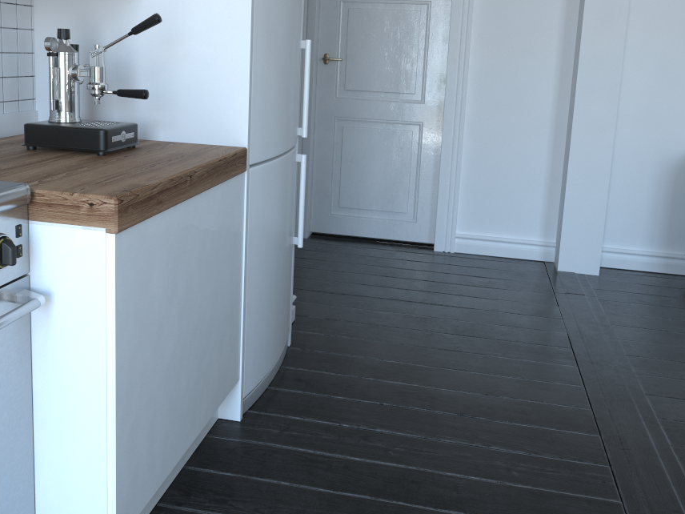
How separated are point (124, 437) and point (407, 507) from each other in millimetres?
812

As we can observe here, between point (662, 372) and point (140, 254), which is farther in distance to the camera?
point (662, 372)

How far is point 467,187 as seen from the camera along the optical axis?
4223mm

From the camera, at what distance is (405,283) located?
12.2ft

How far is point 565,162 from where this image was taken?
13.1ft

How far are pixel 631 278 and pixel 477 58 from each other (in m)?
1.51

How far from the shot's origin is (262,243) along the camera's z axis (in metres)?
2.29

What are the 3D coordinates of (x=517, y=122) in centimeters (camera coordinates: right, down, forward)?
(102, -79, 407)

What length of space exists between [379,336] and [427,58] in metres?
1.89

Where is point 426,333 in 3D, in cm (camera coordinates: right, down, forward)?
(36, 32, 309)

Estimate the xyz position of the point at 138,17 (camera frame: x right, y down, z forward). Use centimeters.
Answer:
(-61, -71, 202)

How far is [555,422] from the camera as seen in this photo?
2.43 metres

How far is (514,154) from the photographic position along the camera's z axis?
4.12 metres

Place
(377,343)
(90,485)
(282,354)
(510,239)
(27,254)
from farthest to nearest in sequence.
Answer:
(510,239) → (377,343) → (282,354) → (90,485) → (27,254)

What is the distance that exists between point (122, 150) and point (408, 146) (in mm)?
2623

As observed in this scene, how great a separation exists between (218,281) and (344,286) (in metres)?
1.69

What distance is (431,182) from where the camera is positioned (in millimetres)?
4308

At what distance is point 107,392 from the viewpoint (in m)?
1.44

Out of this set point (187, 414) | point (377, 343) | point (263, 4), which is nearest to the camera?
point (187, 414)

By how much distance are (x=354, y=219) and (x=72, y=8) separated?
2629 mm

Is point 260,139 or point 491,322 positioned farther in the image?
point 491,322

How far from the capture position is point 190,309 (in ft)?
5.86

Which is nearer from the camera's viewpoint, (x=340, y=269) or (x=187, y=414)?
(x=187, y=414)
